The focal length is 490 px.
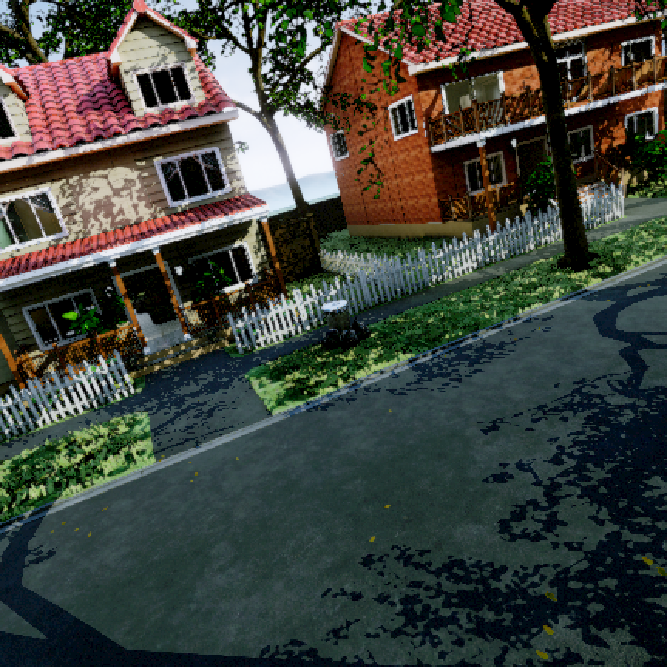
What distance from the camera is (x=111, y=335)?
13.7 metres

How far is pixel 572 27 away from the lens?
2090 centimetres

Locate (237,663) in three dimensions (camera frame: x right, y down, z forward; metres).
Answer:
(-0.90, 3.07, 4.46)

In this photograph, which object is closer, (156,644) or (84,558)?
(156,644)

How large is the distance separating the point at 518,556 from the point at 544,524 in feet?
1.79

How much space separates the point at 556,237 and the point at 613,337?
8.51 m

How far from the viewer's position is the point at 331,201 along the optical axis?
34.4 m

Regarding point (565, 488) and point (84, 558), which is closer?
point (565, 488)

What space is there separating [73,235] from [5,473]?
7.49 m

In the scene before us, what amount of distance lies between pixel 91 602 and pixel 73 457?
472cm

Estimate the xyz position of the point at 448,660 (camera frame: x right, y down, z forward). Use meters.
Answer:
(0.95, 2.72, 4.04)

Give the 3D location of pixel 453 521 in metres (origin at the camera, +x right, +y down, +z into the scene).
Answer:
(1.35, 2.14, 5.57)

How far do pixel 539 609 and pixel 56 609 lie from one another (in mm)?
5405

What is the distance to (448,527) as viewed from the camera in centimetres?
549

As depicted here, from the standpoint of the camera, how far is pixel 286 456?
25.8 feet

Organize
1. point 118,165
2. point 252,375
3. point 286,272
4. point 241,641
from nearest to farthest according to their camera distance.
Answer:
point 241,641
point 252,375
point 118,165
point 286,272

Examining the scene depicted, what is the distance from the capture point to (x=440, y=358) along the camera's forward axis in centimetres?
1009

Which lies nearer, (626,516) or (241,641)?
(241,641)

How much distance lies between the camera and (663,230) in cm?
1470

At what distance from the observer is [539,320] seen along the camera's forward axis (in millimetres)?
10737

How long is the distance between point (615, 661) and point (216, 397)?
8603 mm

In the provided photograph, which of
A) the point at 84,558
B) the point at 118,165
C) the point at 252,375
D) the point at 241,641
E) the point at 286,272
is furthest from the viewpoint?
the point at 286,272

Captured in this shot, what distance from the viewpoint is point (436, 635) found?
4.28 m
